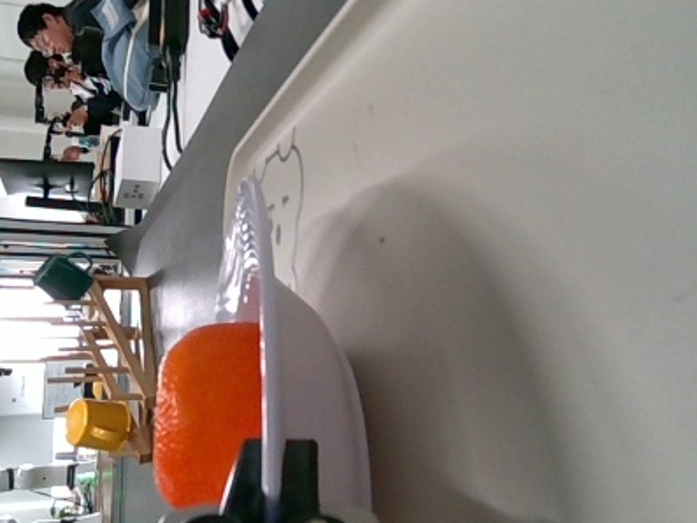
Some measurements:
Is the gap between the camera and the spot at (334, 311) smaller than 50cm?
Yes

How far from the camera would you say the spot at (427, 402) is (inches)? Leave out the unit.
7.5

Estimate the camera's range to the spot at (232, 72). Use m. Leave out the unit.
0.504

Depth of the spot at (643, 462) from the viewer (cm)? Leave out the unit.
12.0

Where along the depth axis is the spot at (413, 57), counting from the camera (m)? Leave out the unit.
0.209

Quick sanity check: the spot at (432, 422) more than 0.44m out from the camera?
No

